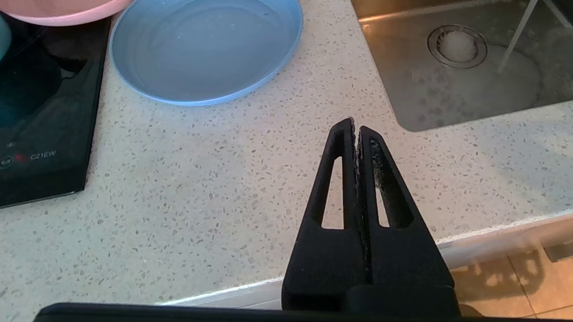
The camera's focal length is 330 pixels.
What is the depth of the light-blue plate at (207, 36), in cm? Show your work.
True span ≈ 20.7 cm
Opposite edges: (111, 60), (302, 13)
Span in pixels = √((302 - 111)² + (60 - 13)²) = 197 px
Distance = focal length · true span / span in pixels = 330 · 20.7 / 197 = 34.7 cm
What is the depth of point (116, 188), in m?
0.291
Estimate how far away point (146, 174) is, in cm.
29.7
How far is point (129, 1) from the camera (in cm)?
38.5
